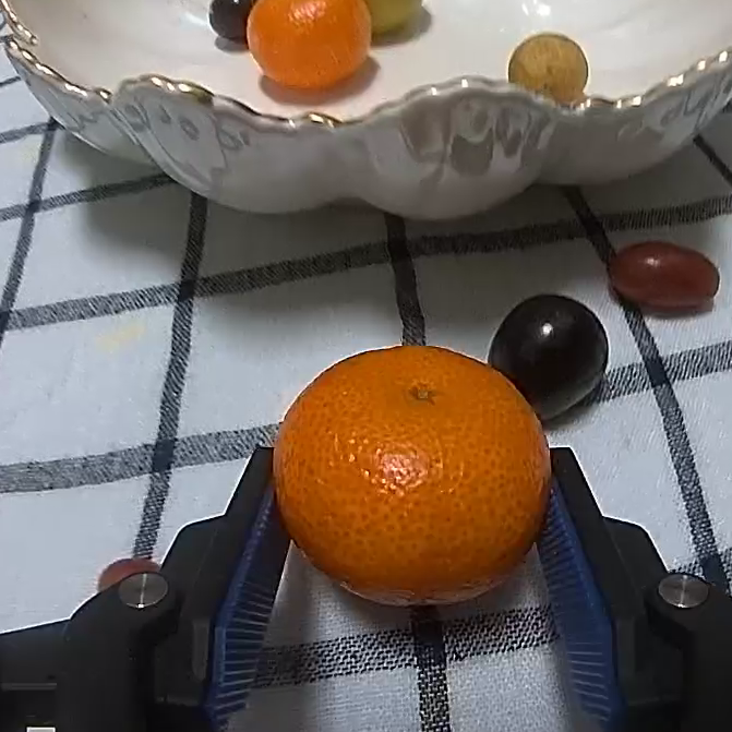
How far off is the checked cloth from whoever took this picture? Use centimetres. 16.5 cm
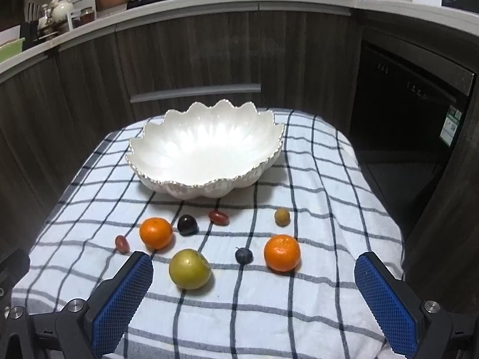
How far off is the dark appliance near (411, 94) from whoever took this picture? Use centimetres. 53.2 cm
